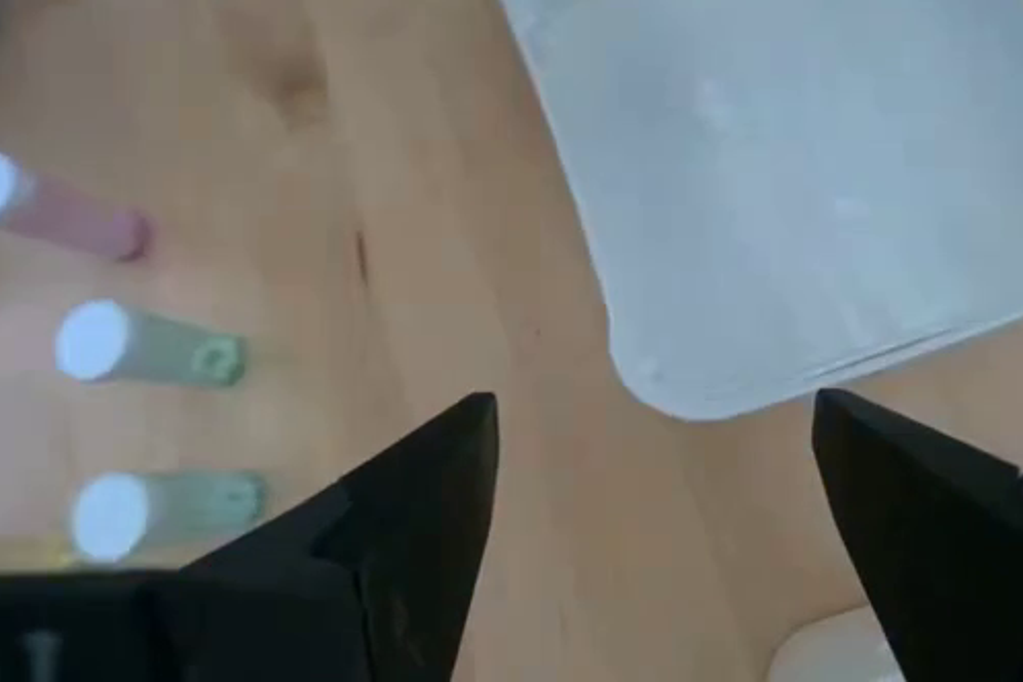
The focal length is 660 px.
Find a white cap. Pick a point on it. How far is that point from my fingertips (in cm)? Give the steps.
Where the fingertips would meet: at (668, 424), depth ≈ 10.9 cm
White cap: at (93, 344), depth ≈ 21.4 cm
Forward = object depth - fingertip depth = 21.4 - 10.9 = 10.5 cm
Right of the fingertips ≈ -17.7 cm
Down from the fingertips ≈ -0.8 cm
Straight-line distance = sqrt(forward^2 + right^2 + down^2) = sqrt(10.5^2 + (-17.7)^2 + (-0.8)^2) = 20.6 cm
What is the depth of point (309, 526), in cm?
6.3
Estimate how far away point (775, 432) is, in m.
0.237
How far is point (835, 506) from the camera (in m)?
0.101
